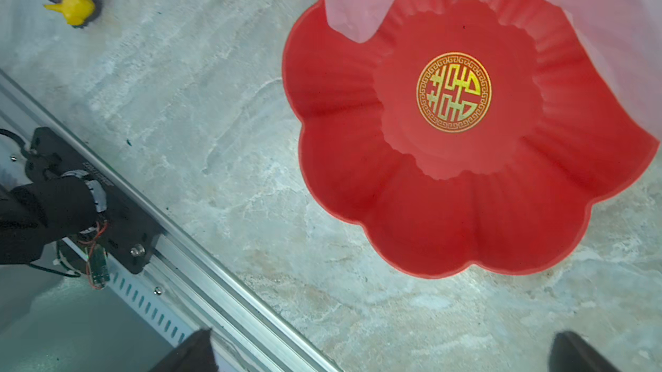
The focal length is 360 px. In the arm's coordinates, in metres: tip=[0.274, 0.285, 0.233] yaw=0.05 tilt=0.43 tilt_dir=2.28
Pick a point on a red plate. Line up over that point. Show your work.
Red plate: pixel (452, 215)
Going straight down, the gripper lands at: (450, 178)
Error right in the picture ≈ 0.004 m
Error up in the picture ≈ -0.028 m
Picture right, in the arm's axes = (cos(yaw), sin(yaw)) = (cos(0.05), sin(0.05)) = (0.999, 0.050)
Picture up, in the arm's axes = (-sin(yaw), cos(yaw)) = (-0.050, 0.999)
Move = error right × picture right + error up × picture up = 0.004 × (0.999, 0.050) + (-0.028) × (-0.050, 0.999) = (0.005, -0.028) m
Target = tip + move = (0.274, 0.285) + (0.005, -0.028) = (0.279, 0.257) m
Distance to move = √(0.005² + (-0.028)²) = 0.028 m
Lined up already (within 0.02 m)? 0.028 ≥ 0.02, so no
